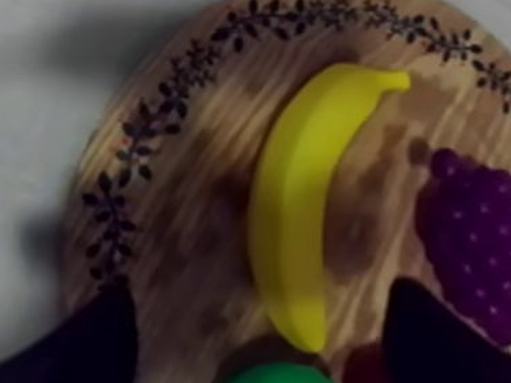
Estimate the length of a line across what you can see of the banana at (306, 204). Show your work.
True span ≈ 12.4 cm
Edges: (269, 318), (353, 64)
Apparent span = √((353 − 269)² + (318 − 64)²) = 268 px
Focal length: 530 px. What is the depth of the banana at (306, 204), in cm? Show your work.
Depth = focal length × true span ÷ apparent span = 530 × 12.4 ÷ 268 = 24.5 cm
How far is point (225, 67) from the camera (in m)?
0.238
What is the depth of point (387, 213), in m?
0.276
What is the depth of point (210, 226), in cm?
24.8
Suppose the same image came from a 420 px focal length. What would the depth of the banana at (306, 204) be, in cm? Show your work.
Depth = focal length × true span ÷ apparent span = 420 × 12.4 ÷ 268 = 19.4 cm
